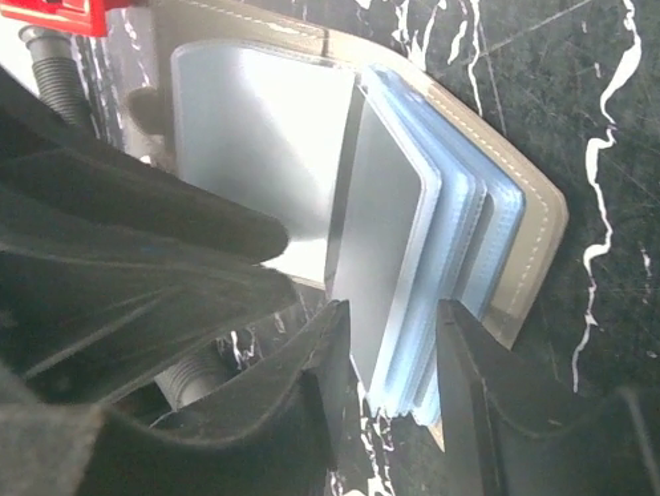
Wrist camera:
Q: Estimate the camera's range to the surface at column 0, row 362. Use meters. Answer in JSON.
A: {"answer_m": 0.16}
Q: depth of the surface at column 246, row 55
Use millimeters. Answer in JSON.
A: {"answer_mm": 179}
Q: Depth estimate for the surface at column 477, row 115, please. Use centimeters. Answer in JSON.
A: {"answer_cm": 15}
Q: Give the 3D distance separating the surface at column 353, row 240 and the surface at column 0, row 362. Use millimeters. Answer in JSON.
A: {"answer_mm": 103}
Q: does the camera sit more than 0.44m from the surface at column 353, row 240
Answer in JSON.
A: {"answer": false}
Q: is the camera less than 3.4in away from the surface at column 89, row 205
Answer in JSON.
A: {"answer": false}
